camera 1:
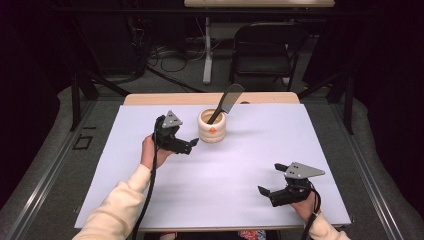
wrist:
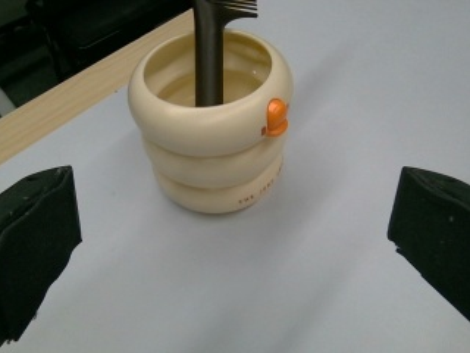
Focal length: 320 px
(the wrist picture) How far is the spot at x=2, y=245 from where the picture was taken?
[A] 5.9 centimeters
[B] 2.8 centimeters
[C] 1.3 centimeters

A

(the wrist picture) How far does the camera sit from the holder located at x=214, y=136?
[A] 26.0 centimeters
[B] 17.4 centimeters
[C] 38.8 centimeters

B

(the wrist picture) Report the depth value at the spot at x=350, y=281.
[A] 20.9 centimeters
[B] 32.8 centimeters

A

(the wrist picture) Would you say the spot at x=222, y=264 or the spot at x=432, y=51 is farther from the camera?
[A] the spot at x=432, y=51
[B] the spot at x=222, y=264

A

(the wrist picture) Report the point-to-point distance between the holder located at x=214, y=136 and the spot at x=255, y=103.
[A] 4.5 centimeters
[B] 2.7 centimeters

B

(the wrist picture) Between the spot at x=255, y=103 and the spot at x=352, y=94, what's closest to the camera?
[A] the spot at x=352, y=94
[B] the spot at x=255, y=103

B

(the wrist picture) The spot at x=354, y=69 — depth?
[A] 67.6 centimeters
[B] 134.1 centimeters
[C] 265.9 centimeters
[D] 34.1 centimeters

D

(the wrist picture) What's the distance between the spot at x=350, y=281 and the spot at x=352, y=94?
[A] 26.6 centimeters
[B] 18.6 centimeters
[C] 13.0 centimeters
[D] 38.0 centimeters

B

